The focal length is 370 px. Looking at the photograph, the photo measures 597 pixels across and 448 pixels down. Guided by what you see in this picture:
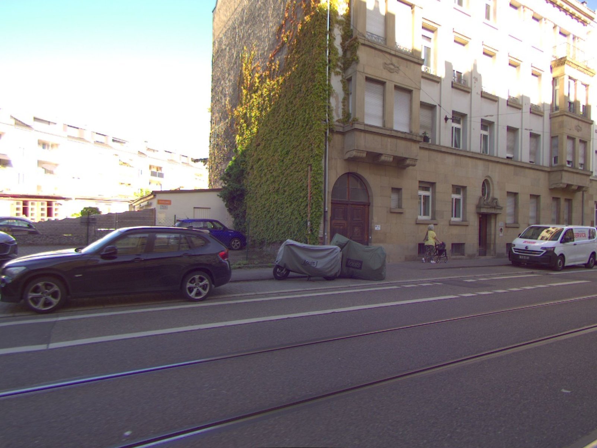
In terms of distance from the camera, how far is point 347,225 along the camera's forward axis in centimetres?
1543

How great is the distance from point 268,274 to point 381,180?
24.7 ft

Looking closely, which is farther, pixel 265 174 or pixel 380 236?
pixel 265 174

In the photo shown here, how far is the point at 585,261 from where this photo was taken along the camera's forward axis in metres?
17.5

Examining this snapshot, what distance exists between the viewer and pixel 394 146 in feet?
50.7

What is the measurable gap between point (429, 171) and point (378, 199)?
3601 mm

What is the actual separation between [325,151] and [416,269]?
552cm

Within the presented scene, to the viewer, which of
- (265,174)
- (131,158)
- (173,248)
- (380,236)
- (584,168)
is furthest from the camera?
(131,158)

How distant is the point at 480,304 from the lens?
7.48 m

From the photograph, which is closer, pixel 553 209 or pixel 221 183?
pixel 221 183

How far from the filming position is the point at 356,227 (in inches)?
622

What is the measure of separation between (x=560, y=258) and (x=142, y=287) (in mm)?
17103

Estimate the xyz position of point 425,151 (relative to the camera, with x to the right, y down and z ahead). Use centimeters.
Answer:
(604, -333, 1750)

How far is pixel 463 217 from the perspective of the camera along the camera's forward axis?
19.1 meters

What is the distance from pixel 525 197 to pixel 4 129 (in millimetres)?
59440

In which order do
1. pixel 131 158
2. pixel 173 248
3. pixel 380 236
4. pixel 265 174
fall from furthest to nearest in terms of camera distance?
pixel 131 158, pixel 265 174, pixel 380 236, pixel 173 248

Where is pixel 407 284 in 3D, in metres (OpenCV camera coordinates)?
(3.06, 1.63, 10.27)

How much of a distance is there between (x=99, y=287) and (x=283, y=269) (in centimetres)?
522

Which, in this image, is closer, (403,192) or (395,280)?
(395,280)

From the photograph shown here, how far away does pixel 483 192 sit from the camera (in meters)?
20.3

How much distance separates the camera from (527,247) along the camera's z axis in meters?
16.3

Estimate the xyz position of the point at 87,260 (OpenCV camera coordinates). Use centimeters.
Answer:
(-402, 67, 702)

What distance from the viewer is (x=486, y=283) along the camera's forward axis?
1067 centimetres
